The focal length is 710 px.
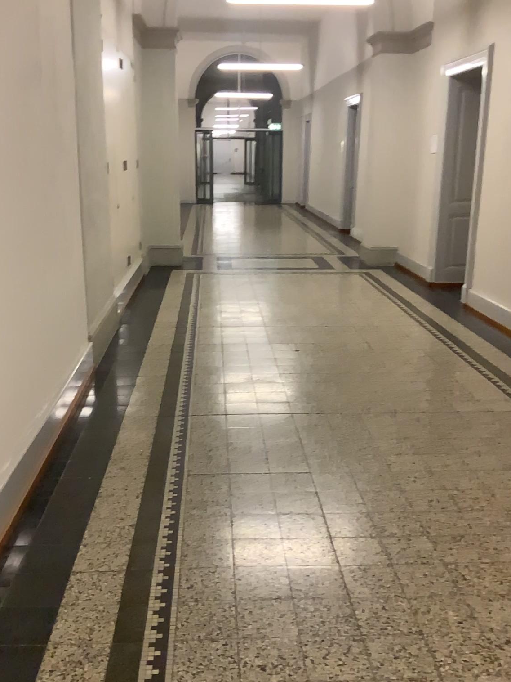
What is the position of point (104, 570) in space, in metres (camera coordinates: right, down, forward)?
(-0.55, 0.85, 2.66)

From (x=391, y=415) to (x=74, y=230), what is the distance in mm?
2278

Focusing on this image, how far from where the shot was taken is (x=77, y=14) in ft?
14.9

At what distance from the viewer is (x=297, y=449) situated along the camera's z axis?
377cm

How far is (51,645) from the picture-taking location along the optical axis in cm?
226

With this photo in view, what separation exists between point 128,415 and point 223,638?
2.07 m

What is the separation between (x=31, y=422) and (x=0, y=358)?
614mm

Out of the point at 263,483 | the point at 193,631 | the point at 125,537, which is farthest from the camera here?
the point at 263,483

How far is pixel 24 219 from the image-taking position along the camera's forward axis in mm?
3265

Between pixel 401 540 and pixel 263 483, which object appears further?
pixel 263 483

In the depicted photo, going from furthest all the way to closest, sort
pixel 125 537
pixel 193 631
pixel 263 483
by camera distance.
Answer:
pixel 263 483 → pixel 125 537 → pixel 193 631

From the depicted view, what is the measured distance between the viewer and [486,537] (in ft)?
9.59

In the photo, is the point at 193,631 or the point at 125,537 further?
the point at 125,537

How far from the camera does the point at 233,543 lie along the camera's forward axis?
2859 millimetres

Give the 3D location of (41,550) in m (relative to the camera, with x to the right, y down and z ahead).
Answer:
(-0.83, 0.81, 2.78)

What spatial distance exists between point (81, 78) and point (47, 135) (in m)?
1.25

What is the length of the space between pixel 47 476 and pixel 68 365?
1.06 metres

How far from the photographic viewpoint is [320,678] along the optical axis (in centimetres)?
214

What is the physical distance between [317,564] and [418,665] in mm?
600

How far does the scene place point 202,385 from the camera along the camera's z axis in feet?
15.5

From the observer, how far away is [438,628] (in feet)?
7.78

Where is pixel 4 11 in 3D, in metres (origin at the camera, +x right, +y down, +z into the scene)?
(-1.03, -1.35, 2.89)
